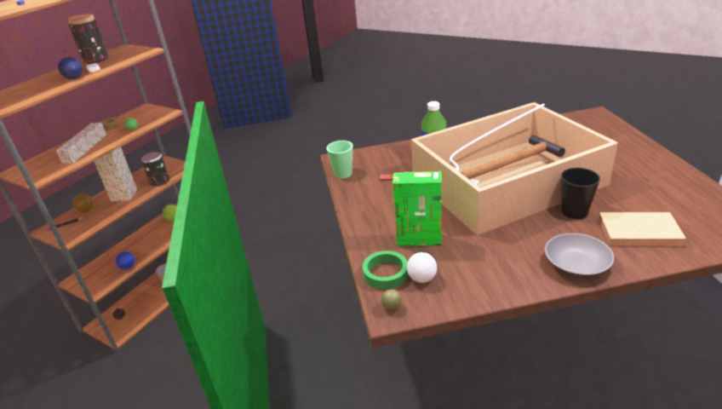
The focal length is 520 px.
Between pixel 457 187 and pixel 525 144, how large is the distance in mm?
427

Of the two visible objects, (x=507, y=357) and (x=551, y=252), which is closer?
(x=551, y=252)

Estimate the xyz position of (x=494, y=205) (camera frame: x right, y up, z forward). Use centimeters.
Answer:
(30.1, -0.3, 118.5)

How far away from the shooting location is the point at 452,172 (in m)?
1.226

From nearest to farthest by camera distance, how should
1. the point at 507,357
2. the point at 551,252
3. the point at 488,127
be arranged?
1. the point at 551,252
2. the point at 488,127
3. the point at 507,357

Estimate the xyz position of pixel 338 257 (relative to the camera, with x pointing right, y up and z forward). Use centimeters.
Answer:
(-9.7, -22.8, 224.6)

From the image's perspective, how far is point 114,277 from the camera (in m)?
1.893

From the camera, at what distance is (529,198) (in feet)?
4.013

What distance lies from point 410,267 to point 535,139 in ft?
2.021

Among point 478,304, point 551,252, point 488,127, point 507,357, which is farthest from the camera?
point 507,357

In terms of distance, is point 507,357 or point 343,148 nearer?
point 343,148

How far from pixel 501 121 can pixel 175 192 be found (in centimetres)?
143.5

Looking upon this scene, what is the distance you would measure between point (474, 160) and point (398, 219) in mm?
432

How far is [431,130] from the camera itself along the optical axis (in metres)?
1.421

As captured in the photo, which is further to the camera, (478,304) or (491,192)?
(491,192)

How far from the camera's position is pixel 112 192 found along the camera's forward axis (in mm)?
1867

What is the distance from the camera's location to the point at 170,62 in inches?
71.82

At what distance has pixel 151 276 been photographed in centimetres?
224.1

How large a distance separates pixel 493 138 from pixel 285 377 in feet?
3.355

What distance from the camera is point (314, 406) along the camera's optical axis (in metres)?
1.646

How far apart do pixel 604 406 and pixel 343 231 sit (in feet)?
3.209

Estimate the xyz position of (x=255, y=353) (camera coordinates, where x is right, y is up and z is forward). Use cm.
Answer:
(-31.6, -44.7, 157.9)

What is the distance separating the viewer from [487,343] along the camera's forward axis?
5.875ft
